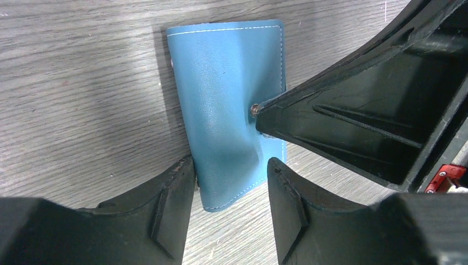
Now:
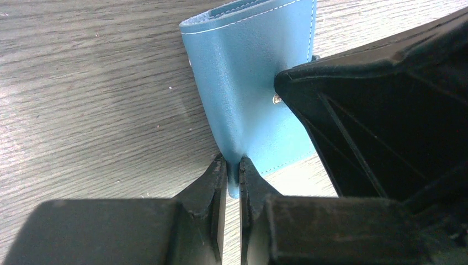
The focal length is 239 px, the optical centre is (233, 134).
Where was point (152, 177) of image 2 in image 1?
[144, 171]
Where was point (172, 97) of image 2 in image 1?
[162, 93]
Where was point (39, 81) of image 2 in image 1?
[35, 77]
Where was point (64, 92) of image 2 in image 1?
[59, 87]
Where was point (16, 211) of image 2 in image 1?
hidden
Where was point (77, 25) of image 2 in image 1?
[72, 24]
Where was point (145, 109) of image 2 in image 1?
[137, 104]
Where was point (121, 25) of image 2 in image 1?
[113, 25]
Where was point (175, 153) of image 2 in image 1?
[166, 147]
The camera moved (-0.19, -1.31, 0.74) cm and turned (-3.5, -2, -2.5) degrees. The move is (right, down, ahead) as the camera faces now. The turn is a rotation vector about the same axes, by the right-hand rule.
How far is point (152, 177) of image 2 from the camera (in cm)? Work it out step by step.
In image 1: (144, 171)
Lens distortion: small
Corrected for the turn = (144, 171) rotated by (3.5, 2, 2.5) degrees = (153, 152)
Disparity in y = 152 - 177 = -25 px
Pixels from centre = 152 - 134 = 18 px
Depth = (focal length · move down - pixels from centre · move ahead) / disparity = (239 · (-1.31) - 18 · 0.74) / (-25) = (-313.09 - 13.32) / (-25) = -326.41 / (-25) = 13.1 cm
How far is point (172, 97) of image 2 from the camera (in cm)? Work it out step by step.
In image 1: (162, 93)
Lens distortion: small
Corrected for the turn = (162, 93) rotated by (3.5, 2, 2.5) degrees = (172, 75)
Disparity in y = 75 - 97 = -22 px
Pixels from centre = 75 - 134 = -59 px
Depth = (focal length · move down - pixels from centre · move ahead) / disparity = (239 · (-1.31) - (-59) · 0.74) / (-22) = (-313.09 - (-43.66)) / (-22) = -269.43 / (-22) = 12.2 cm
